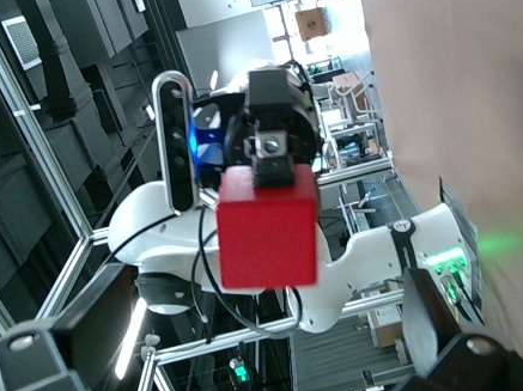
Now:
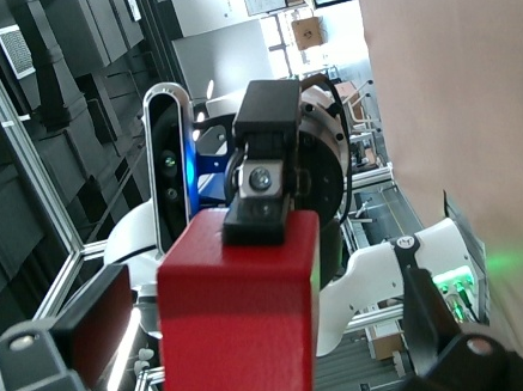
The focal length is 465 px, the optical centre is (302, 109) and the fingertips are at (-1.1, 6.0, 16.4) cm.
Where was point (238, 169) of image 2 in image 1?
[253, 138]
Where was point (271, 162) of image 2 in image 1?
[276, 132]
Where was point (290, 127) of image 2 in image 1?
[287, 105]
